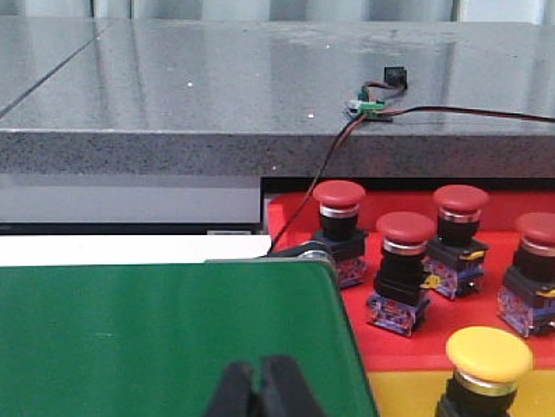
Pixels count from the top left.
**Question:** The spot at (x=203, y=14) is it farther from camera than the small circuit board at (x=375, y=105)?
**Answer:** Yes.

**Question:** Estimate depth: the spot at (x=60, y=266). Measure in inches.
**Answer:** 15.6 inches.

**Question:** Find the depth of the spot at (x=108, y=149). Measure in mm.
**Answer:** 554 millimeters.

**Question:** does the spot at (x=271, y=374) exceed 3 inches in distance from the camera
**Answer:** Yes.

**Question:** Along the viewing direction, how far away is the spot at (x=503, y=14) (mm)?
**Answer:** 1198 millimeters.

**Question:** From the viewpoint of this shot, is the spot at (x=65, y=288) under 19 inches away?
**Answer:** Yes.

